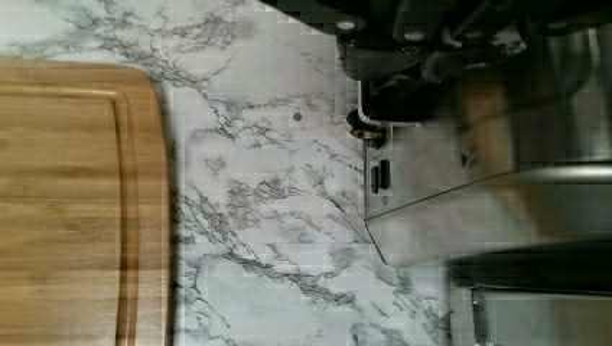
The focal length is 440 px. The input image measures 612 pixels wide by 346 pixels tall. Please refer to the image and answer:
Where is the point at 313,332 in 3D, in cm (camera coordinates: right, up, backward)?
(0.1, -10.1, -27.4)

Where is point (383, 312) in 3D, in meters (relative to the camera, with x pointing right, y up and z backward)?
(0.045, -0.091, -0.284)

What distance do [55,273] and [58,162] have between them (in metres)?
0.062

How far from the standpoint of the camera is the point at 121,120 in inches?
10.50

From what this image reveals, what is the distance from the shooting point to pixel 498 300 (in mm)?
216

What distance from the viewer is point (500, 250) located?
16.3 centimetres

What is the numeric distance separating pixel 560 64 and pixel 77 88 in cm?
25.1

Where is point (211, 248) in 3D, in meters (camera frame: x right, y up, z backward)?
(-0.063, -0.050, -0.276)

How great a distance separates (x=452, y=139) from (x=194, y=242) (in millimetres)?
173

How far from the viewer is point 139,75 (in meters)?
0.274

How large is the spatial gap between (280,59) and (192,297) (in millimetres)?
168

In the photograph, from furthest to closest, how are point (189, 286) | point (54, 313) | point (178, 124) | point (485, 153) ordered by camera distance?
point (178, 124), point (189, 286), point (54, 313), point (485, 153)

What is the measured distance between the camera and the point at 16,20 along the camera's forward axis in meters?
0.288

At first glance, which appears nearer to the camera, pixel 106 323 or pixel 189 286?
pixel 106 323

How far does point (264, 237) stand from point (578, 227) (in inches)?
7.32

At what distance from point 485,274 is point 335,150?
0.430ft

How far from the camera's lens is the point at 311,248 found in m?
0.286

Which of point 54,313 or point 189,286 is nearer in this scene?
point 54,313

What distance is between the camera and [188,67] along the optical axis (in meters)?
0.300

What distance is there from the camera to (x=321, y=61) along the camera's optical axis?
317mm

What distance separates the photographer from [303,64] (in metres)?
0.314

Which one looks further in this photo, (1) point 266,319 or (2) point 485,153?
(1) point 266,319

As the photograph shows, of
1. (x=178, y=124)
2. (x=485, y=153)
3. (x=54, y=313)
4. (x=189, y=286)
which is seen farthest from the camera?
(x=178, y=124)
